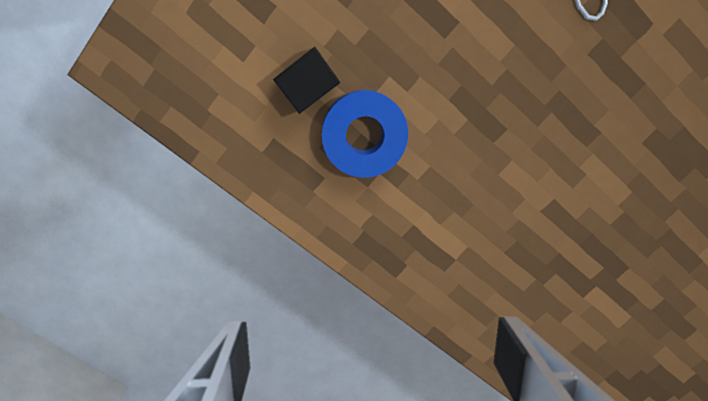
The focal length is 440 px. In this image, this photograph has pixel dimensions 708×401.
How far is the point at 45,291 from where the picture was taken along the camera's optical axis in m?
1.288

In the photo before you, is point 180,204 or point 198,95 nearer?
point 198,95

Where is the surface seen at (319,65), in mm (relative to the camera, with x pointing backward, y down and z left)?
(-335, -102, 26)

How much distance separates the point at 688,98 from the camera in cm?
39.0

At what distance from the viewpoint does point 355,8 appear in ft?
1.147

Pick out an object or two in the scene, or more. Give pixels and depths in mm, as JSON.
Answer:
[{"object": "block", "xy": [307, 80], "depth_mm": 337}]

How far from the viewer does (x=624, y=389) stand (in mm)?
487

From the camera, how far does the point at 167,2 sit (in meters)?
0.339

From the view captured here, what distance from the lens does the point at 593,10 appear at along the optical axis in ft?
1.187

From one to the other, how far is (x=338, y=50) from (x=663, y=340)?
0.443 m

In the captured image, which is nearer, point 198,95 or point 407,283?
point 198,95

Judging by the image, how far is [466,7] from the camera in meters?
0.355

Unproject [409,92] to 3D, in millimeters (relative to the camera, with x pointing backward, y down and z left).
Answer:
(-373, -91, -47)

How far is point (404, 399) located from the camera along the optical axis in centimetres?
149.1

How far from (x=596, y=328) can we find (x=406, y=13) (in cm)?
36.5

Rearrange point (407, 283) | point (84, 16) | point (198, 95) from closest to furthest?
1. point (198, 95)
2. point (407, 283)
3. point (84, 16)

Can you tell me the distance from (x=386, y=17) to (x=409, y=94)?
0.064 metres

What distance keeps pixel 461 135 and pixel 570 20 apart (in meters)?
0.123
